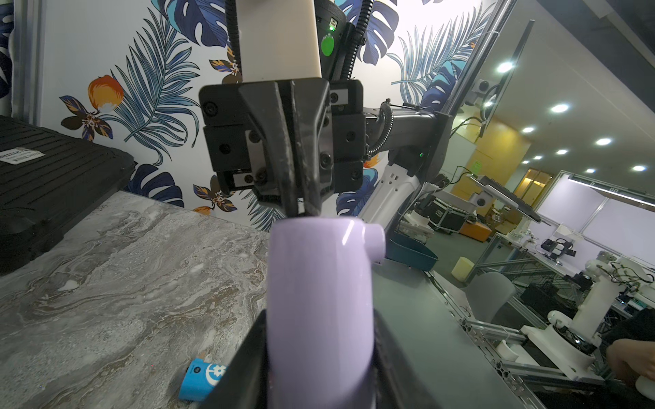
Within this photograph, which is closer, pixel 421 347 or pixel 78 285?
pixel 78 285

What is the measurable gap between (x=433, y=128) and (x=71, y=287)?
619mm

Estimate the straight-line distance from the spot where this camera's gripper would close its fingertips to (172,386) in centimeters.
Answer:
33.3

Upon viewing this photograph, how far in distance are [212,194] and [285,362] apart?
2.254 feet

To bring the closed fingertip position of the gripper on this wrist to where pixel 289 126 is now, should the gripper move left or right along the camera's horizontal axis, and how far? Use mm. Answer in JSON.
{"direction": "left", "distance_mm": 19}

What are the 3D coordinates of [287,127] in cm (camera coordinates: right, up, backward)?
(-1.9, 3.2, -12.0)

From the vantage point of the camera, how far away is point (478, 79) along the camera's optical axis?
25.42 inches

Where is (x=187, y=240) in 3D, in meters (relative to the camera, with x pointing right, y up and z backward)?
(-0.315, -0.104, -0.533)

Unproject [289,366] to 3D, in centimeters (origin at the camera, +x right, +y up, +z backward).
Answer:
(-1.0, -4.7, -6.6)

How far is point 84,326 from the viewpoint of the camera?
30.8 centimetres

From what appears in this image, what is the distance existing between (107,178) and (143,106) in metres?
0.20

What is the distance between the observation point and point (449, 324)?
2.190 ft

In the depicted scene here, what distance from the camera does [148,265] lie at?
432 mm

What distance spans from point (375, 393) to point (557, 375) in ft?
3.01

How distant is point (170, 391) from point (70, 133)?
2.101 feet

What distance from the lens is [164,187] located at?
2.130ft

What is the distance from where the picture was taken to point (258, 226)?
0.73 metres

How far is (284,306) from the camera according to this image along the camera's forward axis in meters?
0.07

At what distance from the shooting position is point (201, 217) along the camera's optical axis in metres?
0.63

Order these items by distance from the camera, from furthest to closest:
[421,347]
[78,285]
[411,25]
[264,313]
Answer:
[411,25] > [421,347] > [78,285] > [264,313]

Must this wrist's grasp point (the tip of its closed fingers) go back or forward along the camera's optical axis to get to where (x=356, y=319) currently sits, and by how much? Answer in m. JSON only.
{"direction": "back", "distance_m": 0.026}

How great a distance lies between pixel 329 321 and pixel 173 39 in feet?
2.28

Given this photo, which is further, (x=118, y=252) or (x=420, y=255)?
(x=420, y=255)

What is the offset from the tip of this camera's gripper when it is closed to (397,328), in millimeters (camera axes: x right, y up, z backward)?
(184, -260, -463)

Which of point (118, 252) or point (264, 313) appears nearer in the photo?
point (264, 313)

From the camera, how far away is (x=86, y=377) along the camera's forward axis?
0.878ft

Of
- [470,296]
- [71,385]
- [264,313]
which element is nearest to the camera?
[264,313]
